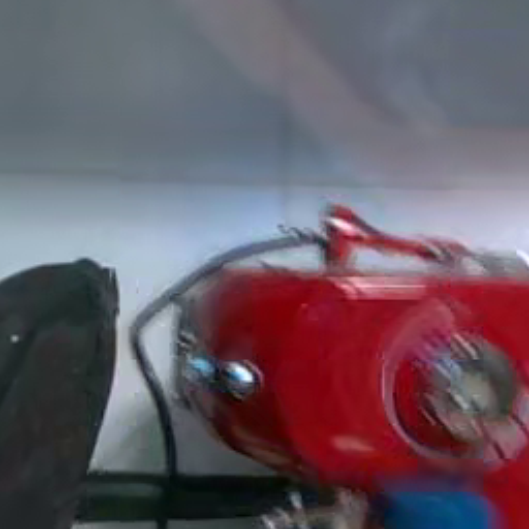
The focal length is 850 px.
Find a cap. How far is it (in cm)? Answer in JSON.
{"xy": [453, 519], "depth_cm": 25.1}
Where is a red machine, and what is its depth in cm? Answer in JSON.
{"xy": [453, 364], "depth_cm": 40.7}
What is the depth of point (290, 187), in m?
0.66
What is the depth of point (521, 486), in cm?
41.0
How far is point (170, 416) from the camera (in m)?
0.53
